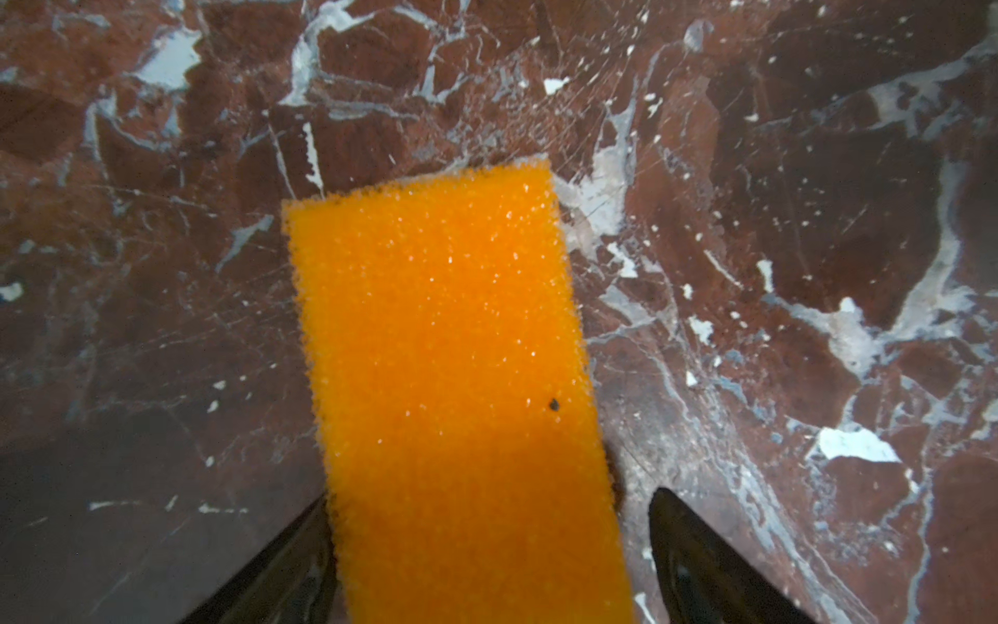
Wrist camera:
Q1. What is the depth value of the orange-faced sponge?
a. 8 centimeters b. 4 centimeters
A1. a

